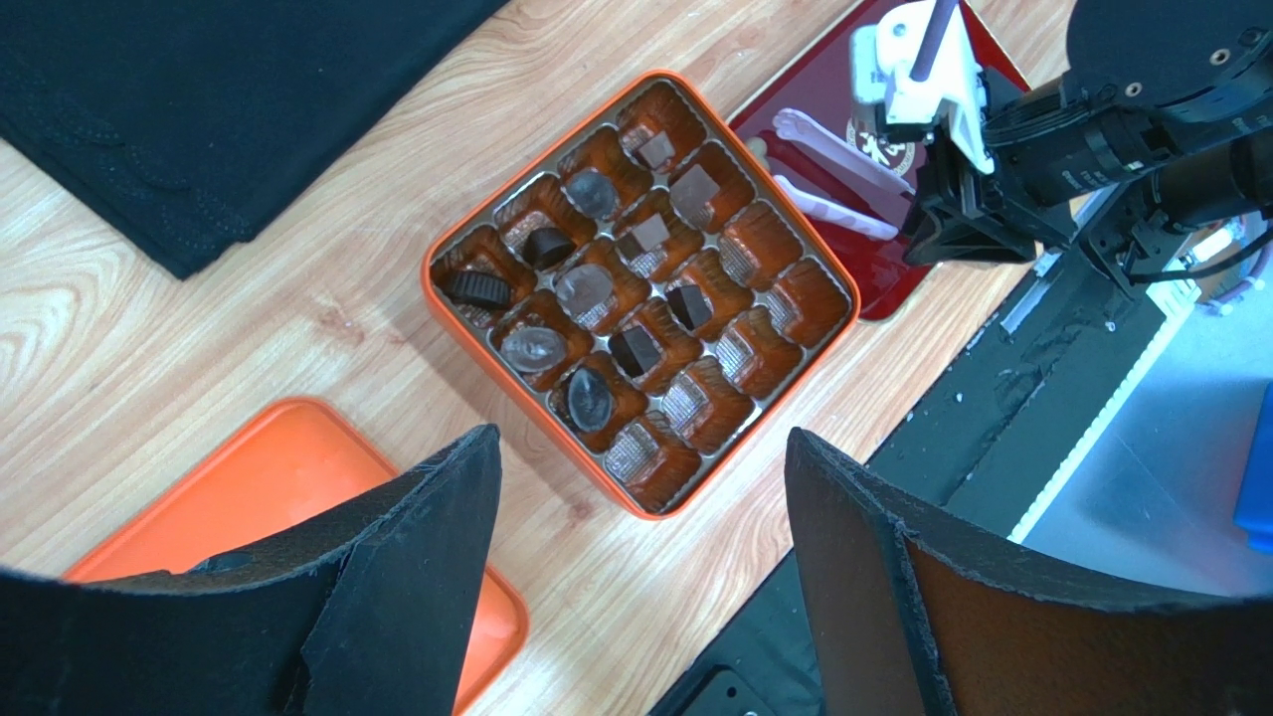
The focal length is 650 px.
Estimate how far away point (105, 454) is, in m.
0.314
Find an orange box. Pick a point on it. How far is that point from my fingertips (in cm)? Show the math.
Where the fingertips would meet: pixel (642, 446), depth: about 14.9 cm
Orange box: pixel (448, 321), depth: about 31.6 cm
Forward = object depth - fingertip depth = 31.6 - 14.9 = 16.7 cm
Right of the fingertips: about -9.6 cm
Down from the fingertips: about -4.0 cm
Distance = sqrt(forward^2 + right^2 + down^2) = sqrt(16.7^2 + (-9.6)^2 + (-4.0)^2) = 19.7 cm
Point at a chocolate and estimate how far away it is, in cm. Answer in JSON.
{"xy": [636, 351], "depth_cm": 36.0}
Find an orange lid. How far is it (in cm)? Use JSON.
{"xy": [225, 492], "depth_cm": 32.5}
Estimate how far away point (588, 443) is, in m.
0.359
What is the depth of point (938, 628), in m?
0.070
